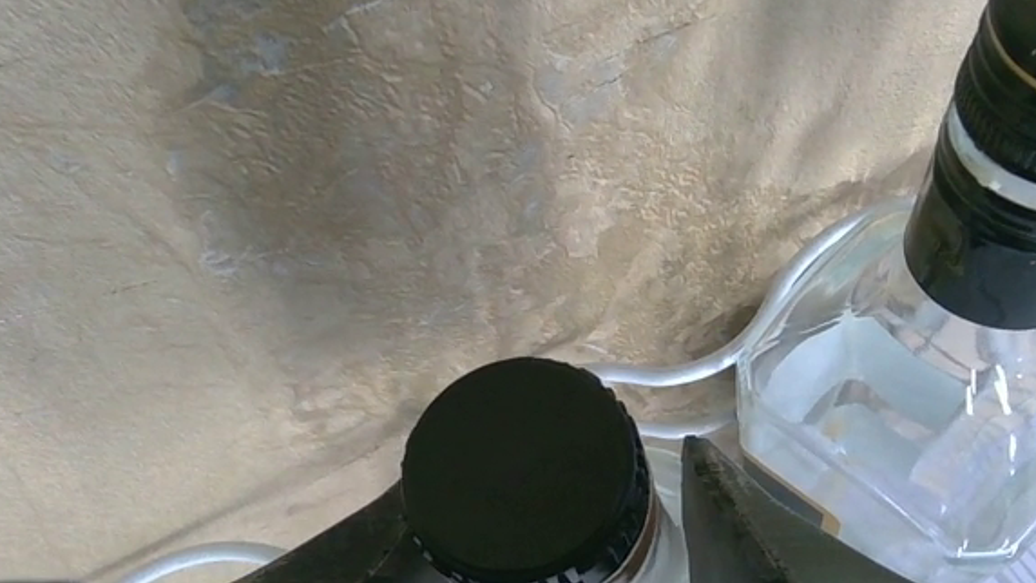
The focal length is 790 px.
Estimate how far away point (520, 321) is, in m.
0.17
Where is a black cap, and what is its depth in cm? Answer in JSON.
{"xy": [524, 475], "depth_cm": 9.5}
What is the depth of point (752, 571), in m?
0.08
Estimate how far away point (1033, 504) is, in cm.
15.5
